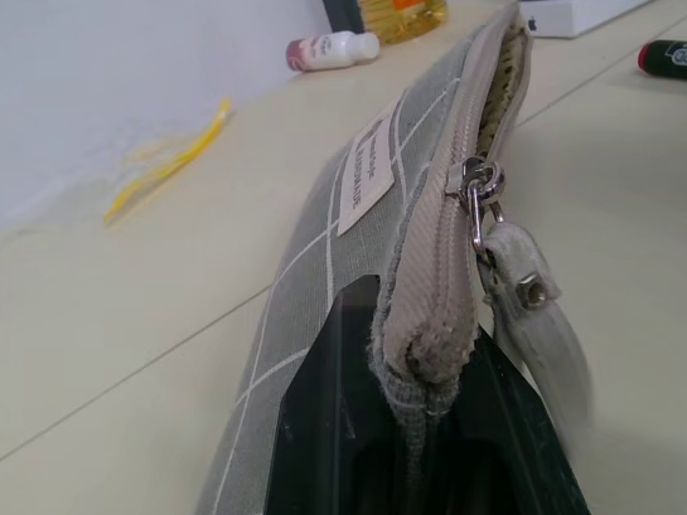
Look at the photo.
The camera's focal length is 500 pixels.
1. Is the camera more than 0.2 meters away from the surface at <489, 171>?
no
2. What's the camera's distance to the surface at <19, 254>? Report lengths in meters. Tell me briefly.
Looks like 0.432 meters.
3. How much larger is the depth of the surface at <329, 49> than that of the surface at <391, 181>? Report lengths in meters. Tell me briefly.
0.415 meters behind.
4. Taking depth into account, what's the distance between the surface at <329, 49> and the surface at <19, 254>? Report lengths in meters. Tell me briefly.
About 0.371 meters.
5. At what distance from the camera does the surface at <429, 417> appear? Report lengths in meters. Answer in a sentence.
I'd say 0.061 meters.
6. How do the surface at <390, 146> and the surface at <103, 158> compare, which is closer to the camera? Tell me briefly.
The surface at <390, 146>, by the look of it.
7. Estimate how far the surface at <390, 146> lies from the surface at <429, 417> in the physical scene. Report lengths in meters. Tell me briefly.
Best guess: 0.098 meters.
